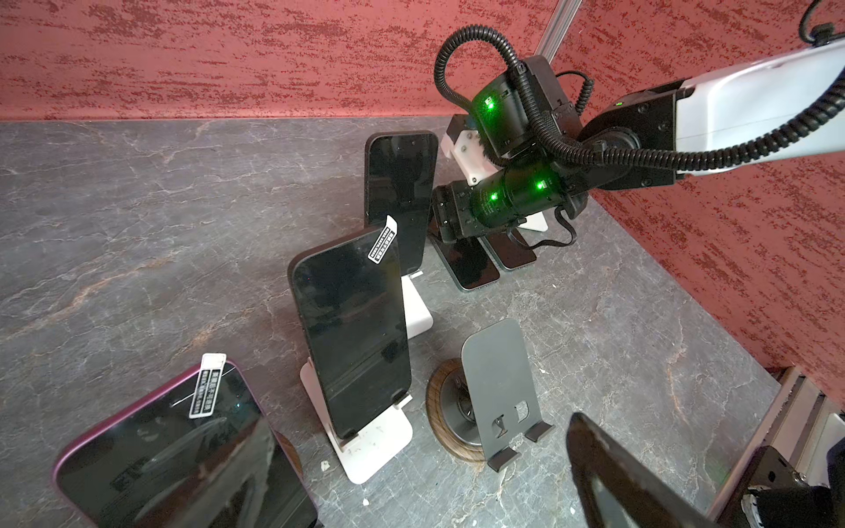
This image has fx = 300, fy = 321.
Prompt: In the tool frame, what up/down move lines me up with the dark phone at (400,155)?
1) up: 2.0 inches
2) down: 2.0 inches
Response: 1)

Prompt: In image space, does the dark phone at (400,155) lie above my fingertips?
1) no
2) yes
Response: 2)

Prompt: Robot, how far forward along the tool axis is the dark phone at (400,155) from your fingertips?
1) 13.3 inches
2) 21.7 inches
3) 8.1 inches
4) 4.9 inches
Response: 3)

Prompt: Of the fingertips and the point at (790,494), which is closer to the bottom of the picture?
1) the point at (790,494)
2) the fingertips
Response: 1)

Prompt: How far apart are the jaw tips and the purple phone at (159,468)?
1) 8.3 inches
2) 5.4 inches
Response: 2)

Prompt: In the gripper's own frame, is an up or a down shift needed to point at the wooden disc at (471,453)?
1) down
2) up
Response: 1)

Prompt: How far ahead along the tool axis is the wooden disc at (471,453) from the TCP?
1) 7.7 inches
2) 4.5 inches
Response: 2)

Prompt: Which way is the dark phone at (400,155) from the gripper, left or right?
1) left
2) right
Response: 1)

